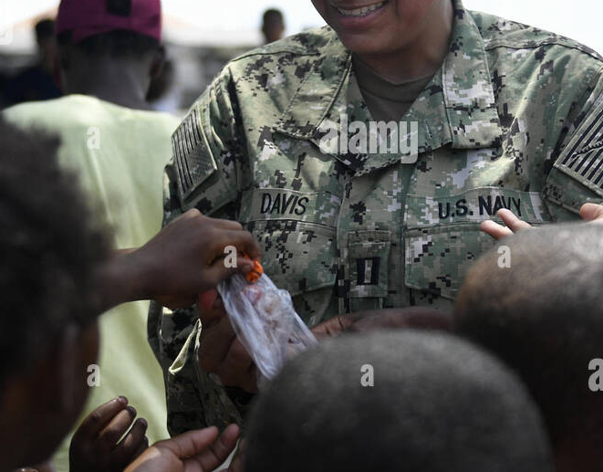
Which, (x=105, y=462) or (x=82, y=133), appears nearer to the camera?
(x=105, y=462)

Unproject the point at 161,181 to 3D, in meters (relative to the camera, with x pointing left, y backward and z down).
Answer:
(0.44, -3.58, -0.17)

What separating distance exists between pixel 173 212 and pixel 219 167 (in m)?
0.17

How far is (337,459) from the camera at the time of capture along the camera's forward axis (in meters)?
1.42

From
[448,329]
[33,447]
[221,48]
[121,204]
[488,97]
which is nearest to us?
[33,447]

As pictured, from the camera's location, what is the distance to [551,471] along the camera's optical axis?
4.98 feet

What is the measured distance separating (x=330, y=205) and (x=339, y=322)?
0.30 m

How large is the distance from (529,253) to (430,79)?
914 mm

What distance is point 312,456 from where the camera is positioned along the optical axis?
4.71 ft

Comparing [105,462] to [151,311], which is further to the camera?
[151,311]

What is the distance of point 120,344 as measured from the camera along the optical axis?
3.49 metres

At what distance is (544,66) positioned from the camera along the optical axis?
2546 mm

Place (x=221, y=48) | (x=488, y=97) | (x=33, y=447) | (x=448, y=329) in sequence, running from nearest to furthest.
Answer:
(x=33, y=447), (x=448, y=329), (x=488, y=97), (x=221, y=48)

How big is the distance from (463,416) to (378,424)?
110 millimetres

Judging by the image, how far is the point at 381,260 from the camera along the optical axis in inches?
98.5

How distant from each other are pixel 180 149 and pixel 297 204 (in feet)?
1.19

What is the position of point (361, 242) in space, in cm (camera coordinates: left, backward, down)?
(-13, -251, 1)

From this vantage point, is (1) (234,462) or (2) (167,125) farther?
(2) (167,125)

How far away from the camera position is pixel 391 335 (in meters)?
1.56

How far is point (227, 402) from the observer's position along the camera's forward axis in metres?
2.59

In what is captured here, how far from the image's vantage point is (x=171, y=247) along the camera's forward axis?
2310mm

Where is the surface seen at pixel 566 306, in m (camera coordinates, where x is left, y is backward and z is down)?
(-0.41, -1.74, 0.11)

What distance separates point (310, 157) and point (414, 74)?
34cm
